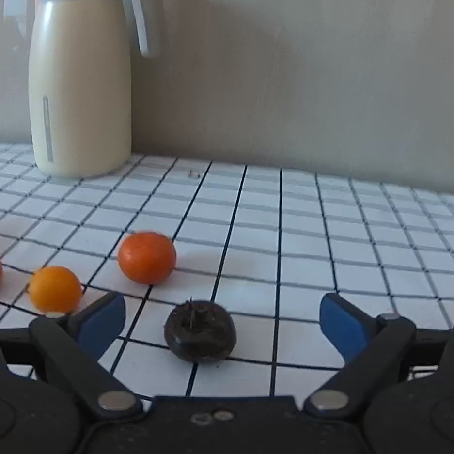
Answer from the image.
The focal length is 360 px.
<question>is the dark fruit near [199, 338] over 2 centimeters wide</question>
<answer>yes</answer>
